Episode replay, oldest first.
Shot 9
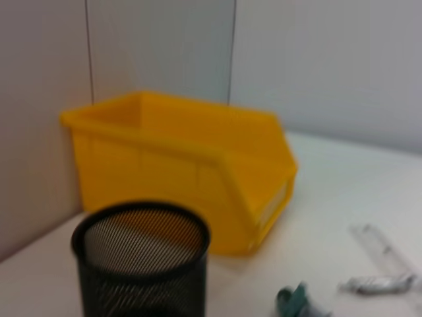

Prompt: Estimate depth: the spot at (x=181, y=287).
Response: 22.5 cm

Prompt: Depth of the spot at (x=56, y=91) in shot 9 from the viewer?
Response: 39.7 cm

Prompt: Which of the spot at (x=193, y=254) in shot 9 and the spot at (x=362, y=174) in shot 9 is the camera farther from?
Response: the spot at (x=362, y=174) in shot 9

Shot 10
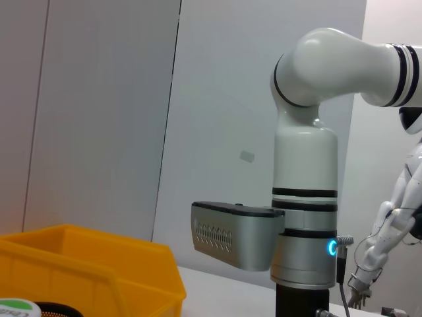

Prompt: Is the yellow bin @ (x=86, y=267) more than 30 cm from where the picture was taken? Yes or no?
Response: yes

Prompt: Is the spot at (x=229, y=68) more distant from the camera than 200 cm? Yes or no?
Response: no

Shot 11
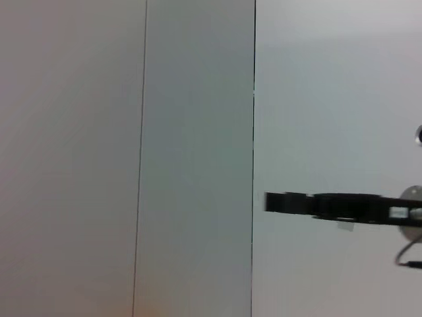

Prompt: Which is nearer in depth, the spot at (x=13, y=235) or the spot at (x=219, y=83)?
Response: the spot at (x=13, y=235)

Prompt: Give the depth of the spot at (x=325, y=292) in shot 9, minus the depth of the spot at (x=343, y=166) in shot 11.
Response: -47.2 cm

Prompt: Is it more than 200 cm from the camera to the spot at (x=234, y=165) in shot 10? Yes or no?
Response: no

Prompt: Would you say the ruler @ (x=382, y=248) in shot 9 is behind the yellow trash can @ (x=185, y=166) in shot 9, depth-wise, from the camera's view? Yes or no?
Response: yes

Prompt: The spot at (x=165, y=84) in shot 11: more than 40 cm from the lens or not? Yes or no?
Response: yes

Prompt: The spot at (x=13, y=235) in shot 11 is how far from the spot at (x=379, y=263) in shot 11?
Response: 65.9 cm

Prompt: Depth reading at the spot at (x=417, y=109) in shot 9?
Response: 68.4 cm

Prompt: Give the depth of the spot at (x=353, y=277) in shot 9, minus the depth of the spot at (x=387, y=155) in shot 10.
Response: -205.1 cm

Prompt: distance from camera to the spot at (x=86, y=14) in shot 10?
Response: 62.2 cm

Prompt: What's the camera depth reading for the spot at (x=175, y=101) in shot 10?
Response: 92.5 cm

